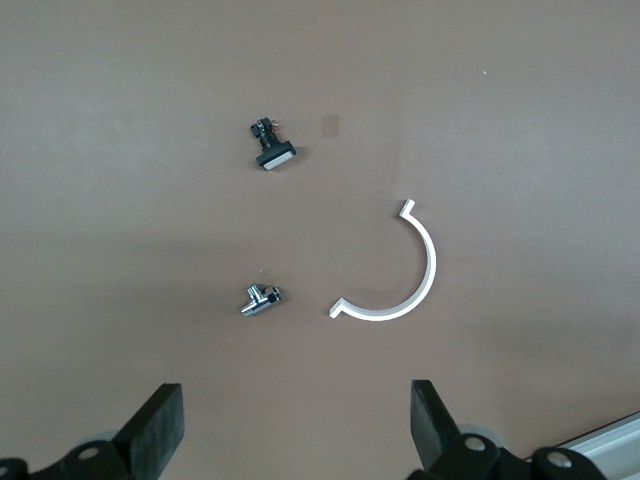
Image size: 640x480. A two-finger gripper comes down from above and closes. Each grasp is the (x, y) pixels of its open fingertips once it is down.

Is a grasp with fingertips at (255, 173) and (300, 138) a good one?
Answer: Yes

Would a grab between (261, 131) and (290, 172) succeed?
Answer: No

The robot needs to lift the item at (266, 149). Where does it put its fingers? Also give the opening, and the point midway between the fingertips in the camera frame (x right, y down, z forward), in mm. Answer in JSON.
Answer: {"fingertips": [[255, 163], [291, 135]], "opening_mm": 61, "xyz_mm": [-68, -128, 523]}

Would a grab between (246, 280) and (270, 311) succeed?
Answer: Yes

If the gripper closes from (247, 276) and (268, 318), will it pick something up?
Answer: Yes

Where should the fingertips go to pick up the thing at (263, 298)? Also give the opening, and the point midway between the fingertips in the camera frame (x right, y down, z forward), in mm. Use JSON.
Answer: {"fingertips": [[247, 280], [267, 312]], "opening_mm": 55, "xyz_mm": [-94, 75, 554]}

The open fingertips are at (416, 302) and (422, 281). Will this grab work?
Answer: No

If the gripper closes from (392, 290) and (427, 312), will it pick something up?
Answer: Yes

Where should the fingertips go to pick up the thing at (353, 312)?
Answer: [[410, 285], [428, 298]]

